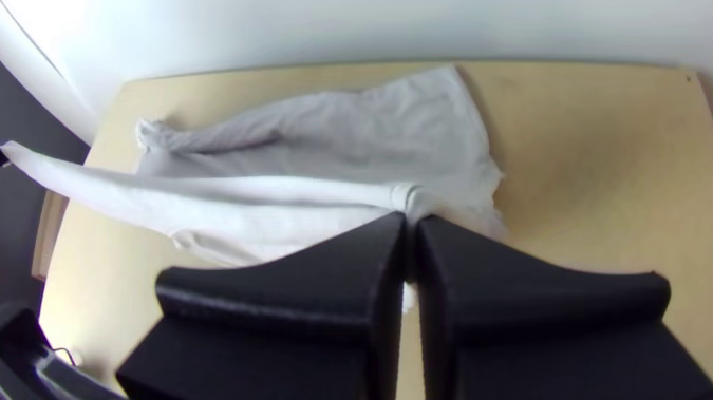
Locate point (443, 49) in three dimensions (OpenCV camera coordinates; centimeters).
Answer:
(12.9, -22.8, 50.5)

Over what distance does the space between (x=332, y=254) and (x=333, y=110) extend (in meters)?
0.433

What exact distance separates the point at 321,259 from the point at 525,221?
0.357m

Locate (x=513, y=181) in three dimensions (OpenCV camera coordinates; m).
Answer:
(0.179, -0.018, 0.389)

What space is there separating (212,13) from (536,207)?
56.6cm

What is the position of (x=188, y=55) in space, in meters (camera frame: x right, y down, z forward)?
(-0.350, -0.269, 0.636)

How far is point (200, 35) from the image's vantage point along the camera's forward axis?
574mm

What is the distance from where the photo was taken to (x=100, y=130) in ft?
2.386

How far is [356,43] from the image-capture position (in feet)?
1.749

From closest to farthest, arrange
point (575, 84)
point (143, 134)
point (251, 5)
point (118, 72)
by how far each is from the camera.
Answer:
point (575, 84) → point (251, 5) → point (143, 134) → point (118, 72)

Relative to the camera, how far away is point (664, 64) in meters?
0.402

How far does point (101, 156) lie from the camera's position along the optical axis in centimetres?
67.7

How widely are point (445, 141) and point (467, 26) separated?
0.180 m

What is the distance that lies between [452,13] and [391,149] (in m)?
0.210

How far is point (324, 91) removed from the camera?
0.530 m

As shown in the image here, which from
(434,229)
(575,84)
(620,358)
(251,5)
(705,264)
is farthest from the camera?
(251,5)

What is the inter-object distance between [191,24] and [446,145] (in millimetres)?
490

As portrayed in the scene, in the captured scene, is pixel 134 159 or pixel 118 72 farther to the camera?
pixel 118 72

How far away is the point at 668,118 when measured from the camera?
0.338m

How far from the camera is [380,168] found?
44.1 cm

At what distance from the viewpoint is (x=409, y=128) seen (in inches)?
17.83

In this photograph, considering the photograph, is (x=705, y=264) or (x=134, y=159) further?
(x=134, y=159)

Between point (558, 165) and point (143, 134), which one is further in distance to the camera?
point (143, 134)
